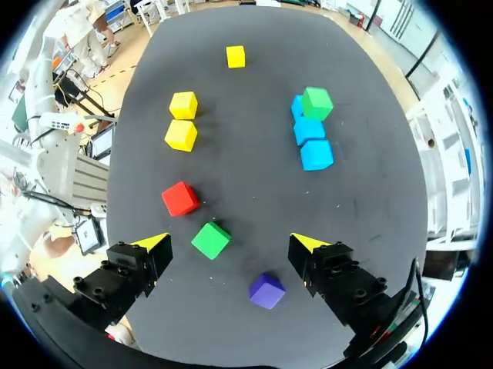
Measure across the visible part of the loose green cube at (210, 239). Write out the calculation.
Actual size ≈ 3.2 cm
Endpoints: (199, 230), (223, 250)
Size in the image = √((223 − 199)² + (250 − 230)²) = 31 px
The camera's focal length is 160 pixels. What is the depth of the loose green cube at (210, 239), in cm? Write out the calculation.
Depth = focal length × actual size / size in the image = 160 × 3.2 / 31 = 16.5 cm
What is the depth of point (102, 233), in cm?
57.6
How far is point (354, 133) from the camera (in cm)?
20.7
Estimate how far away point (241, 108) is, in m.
0.224
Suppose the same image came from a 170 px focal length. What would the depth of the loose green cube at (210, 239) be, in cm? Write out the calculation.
Depth = focal length × actual size / size in the image = 170 × 3.2 / 31 = 17.5 cm
